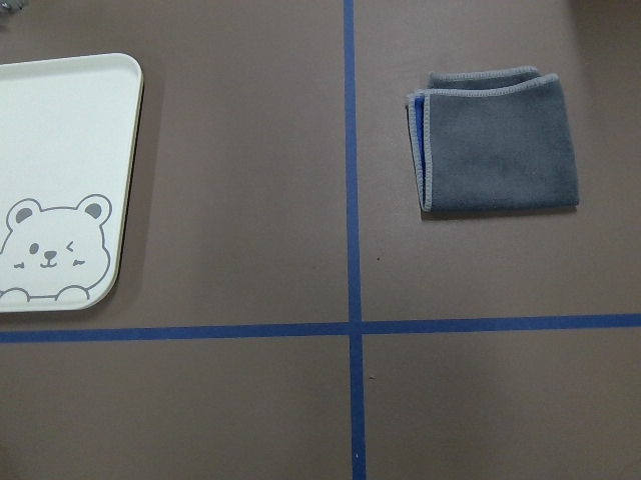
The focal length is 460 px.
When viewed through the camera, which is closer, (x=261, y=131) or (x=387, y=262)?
(x=387, y=262)

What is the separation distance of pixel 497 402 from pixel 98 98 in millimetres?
463

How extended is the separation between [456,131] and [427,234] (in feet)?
0.31

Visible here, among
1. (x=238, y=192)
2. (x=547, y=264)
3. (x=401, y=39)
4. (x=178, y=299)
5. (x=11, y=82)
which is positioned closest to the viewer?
(x=547, y=264)

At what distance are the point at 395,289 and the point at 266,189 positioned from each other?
14.5 cm

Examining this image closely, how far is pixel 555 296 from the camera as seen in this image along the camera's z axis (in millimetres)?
360

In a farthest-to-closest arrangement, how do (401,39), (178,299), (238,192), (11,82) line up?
(11,82)
(401,39)
(238,192)
(178,299)

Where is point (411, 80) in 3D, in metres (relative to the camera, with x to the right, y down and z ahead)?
(0.085, -0.150, 0.438)

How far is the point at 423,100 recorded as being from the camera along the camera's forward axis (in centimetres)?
41.9

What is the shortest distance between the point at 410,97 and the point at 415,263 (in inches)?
6.13

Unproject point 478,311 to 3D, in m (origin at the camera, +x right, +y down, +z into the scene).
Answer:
(0.123, 0.057, 0.363)

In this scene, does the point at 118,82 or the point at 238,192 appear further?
the point at 118,82

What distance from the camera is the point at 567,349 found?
347mm

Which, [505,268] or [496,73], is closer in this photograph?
[505,268]

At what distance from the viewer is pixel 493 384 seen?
1.133 feet

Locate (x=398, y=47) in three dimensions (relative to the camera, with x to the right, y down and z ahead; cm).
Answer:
(7.5, -18.7, 45.3)

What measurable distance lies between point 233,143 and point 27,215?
20.6 centimetres

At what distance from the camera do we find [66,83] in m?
0.48

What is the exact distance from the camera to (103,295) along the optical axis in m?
0.39

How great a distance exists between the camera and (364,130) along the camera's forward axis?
427 mm

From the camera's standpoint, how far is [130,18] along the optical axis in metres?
0.51

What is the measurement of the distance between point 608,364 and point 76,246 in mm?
449

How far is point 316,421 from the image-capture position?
1.150 feet
